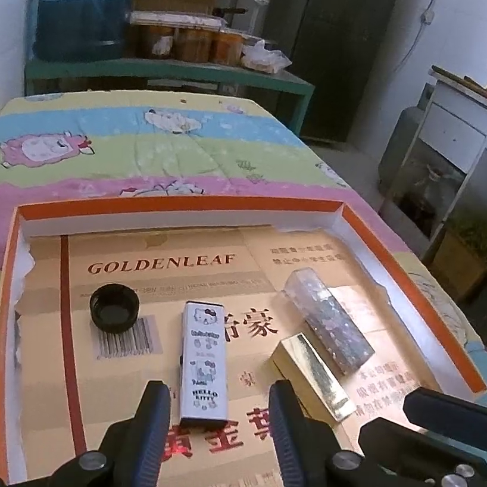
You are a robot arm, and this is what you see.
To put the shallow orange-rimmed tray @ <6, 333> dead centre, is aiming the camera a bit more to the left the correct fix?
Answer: yes
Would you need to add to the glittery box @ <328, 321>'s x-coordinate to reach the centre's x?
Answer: no
